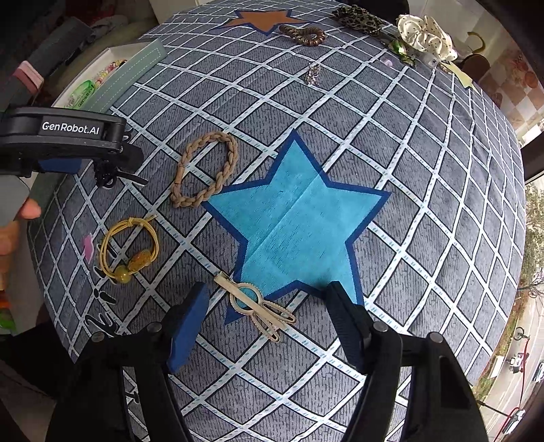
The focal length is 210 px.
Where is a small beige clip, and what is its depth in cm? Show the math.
Pixel: (265, 313)
Edge pixels: (242, 314), (261, 292)
Size in pixels = sqrt((261 - 242)^2 + (314 - 292)^2) = 29 px
Physical size ≈ 1.8 cm
Depth = focal length * physical size / size in pixels = 210 * 1.8 / 29 = 13.0 cm
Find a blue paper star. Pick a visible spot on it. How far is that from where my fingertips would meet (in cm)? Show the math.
Where the fingertips would meet: at (268, 289), depth ≈ 12.9 cm
Blue paper star: at (295, 223), depth ≈ 13.2 cm
Ahead = object depth - fingertip depth = 13.2 - 12.9 = 0.3 cm
Right of the fingertips ≈ 1.7 cm
Down from the fingertips ≈ -4.2 cm
Straight-line distance = sqrt(ahead^2 + right^2 + down^2) = sqrt(0.3^2 + 1.7^2 + (-4.2)^2) = 4.5 cm
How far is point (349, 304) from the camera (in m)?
0.089
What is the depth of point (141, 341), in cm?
6.4
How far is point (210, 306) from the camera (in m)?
0.124
